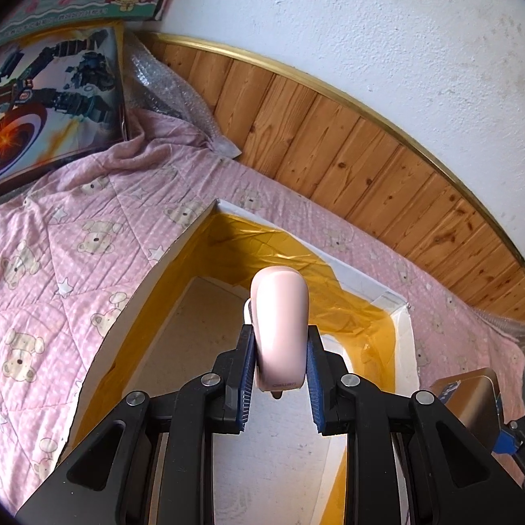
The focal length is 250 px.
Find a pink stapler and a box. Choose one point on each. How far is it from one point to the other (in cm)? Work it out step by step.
Pink stapler: pixel (277, 303), depth ≈ 10.5 cm
Box: pixel (277, 473), depth ≈ 18.8 cm
Difference across the image ≈ 19.1 cm
Depth difference = 18.8 − 10.5 = 8.3 cm
Distance = √(difference across the image² + depth difference²) = √(19.1² + 8.3²) = 20.8 cm
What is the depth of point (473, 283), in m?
0.535
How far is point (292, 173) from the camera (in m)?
0.507
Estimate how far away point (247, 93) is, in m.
0.405
